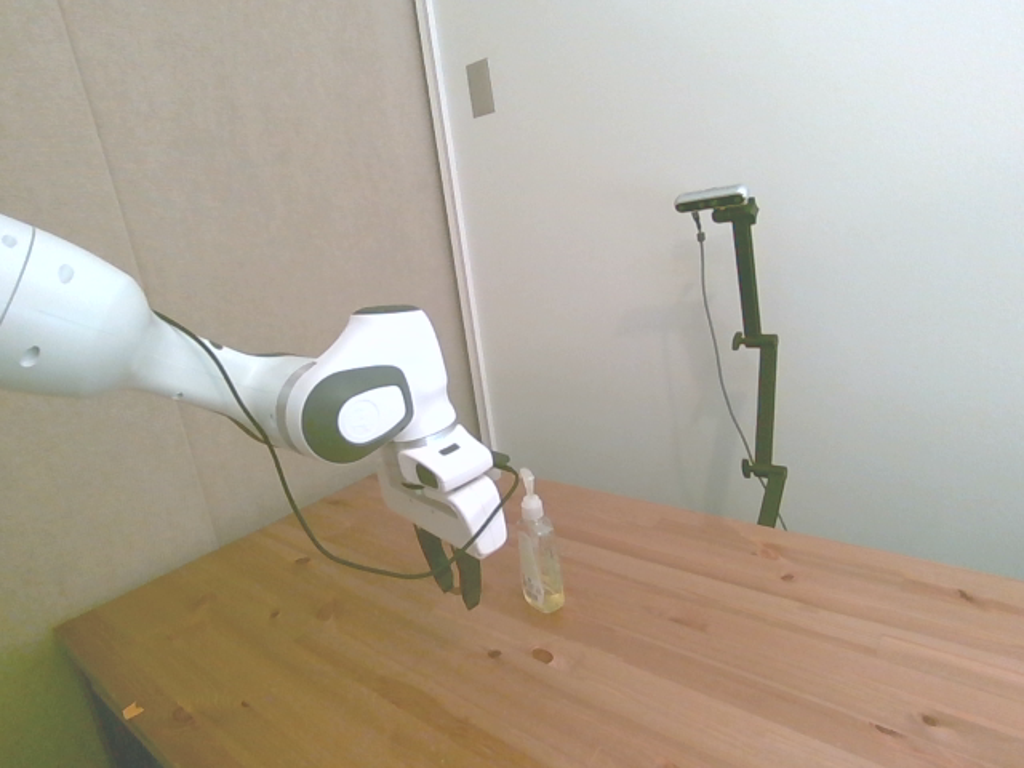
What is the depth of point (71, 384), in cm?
41.8
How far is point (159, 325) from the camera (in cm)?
52.3
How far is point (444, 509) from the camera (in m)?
0.652
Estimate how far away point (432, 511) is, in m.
0.672
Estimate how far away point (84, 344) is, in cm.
40.6
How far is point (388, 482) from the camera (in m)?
0.741
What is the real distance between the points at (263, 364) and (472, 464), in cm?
23.0
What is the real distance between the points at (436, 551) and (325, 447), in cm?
24.9
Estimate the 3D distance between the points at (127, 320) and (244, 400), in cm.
18.9
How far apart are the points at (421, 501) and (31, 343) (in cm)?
39.0
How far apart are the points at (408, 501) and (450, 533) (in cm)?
8.0
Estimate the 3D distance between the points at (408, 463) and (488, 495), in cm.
8.6
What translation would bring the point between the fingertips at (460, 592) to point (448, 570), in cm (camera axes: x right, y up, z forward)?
-1.5, 2.0, 2.0
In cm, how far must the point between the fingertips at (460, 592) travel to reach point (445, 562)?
3.9
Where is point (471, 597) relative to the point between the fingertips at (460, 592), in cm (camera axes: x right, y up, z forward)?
1.6, 0.7, -3.8
